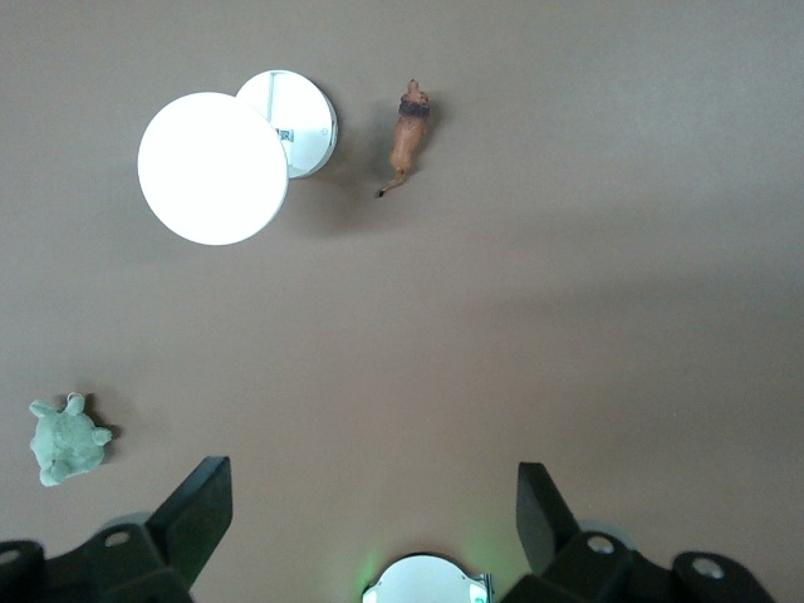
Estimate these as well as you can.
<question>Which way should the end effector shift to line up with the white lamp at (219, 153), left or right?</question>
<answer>left</answer>
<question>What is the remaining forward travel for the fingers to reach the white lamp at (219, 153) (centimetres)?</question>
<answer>22.9 cm</answer>
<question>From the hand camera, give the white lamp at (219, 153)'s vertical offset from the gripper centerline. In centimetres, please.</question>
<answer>16.2 cm up</answer>
